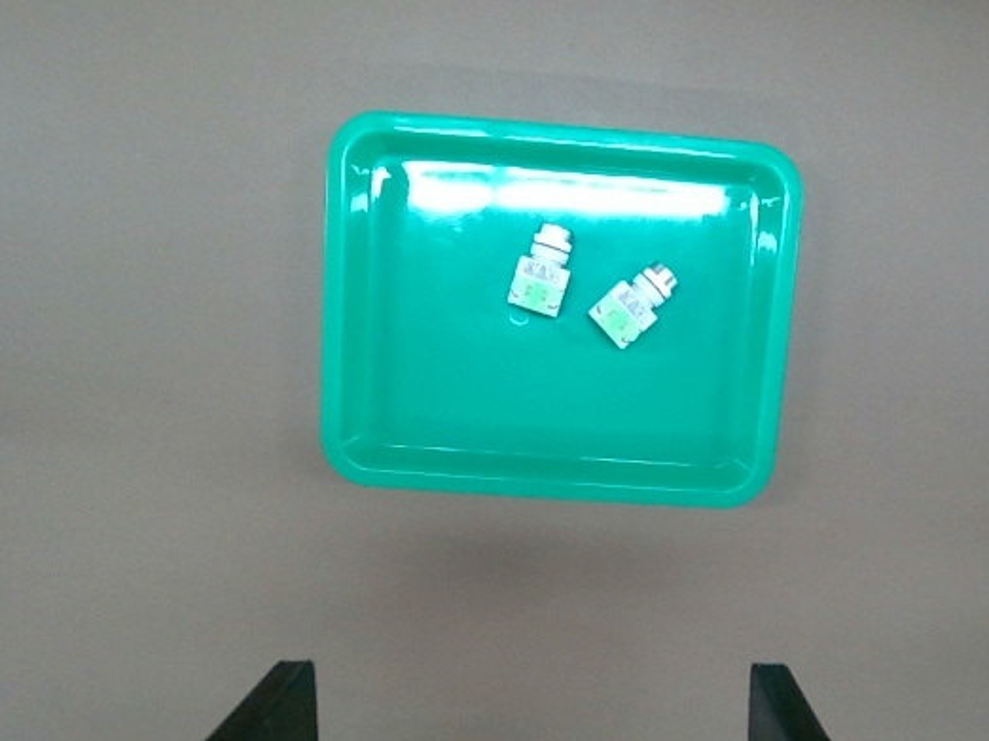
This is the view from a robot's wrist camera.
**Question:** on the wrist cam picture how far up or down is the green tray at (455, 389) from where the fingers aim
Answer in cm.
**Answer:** 3.7 cm up in the wrist view.

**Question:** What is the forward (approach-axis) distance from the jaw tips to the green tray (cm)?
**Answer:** Around 39.8 cm to go.

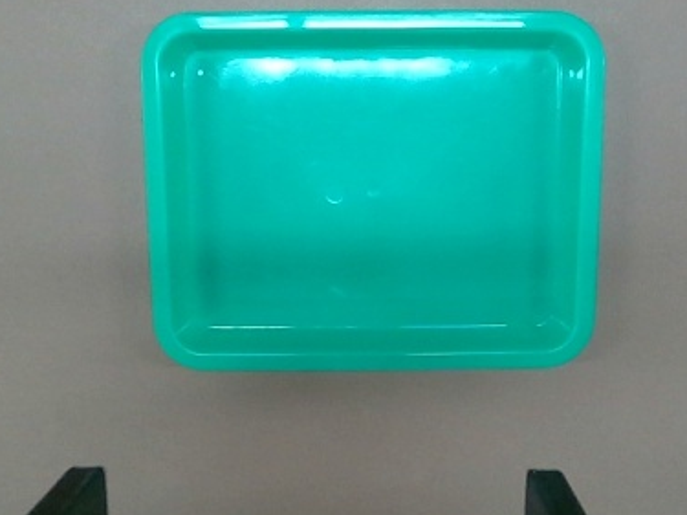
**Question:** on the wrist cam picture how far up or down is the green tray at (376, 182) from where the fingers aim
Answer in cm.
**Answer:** 5.5 cm up in the wrist view.

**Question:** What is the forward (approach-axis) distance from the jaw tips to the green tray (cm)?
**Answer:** Around 38.9 cm to go.

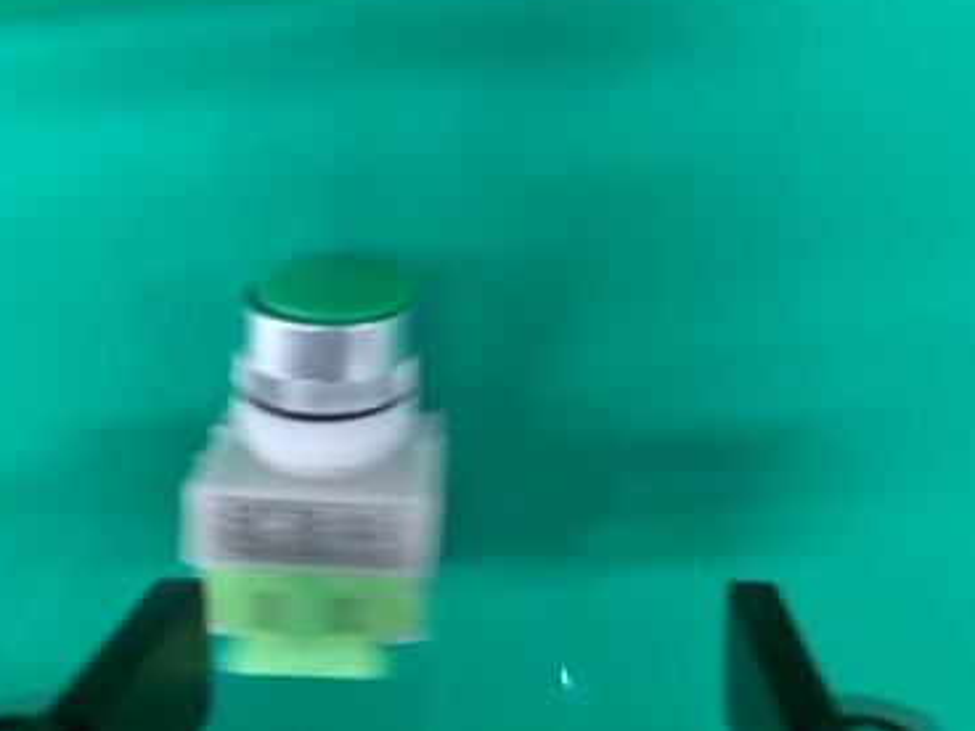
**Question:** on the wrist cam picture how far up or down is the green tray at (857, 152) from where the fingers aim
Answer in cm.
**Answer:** 7.4 cm up in the wrist view.

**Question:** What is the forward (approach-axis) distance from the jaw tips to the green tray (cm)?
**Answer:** Around 1.7 cm to go.

